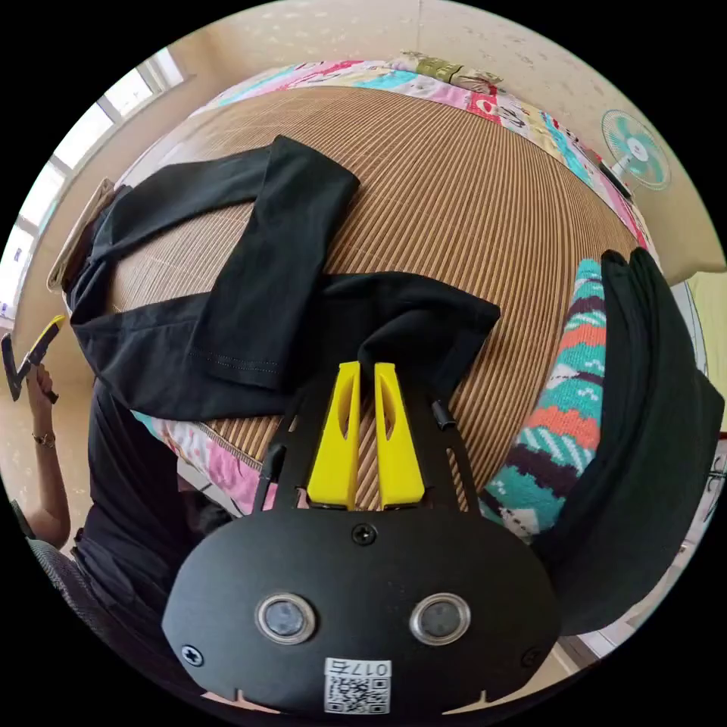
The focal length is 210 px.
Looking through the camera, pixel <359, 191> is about 7.8 inches away.
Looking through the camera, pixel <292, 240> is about 7.0 inches away.
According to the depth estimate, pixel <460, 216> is 7.6 inches from the camera.
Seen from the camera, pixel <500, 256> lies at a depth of 7.4 inches.
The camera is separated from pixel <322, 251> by 6.8 inches.
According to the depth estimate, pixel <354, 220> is 7.6 inches from the camera.
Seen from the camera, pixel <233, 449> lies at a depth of 6.8 inches.
